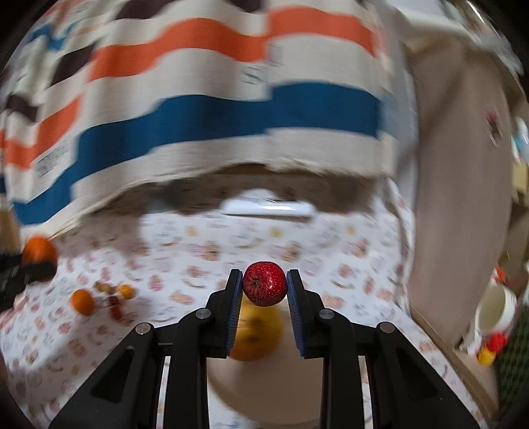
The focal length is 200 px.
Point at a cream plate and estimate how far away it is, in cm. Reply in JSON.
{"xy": [264, 379], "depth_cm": 17.4}
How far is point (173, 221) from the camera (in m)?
0.301
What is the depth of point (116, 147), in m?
0.218
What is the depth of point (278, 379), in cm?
17.5
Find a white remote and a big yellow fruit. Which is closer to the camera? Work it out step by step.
White remote: at (268, 208), depth ~ 29.6 cm
Big yellow fruit: at (255, 333), depth ~ 17.8 cm
Comparison: 17.8 < 29.6
Answer: big yellow fruit
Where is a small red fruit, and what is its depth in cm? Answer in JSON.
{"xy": [264, 288], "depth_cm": 11.0}
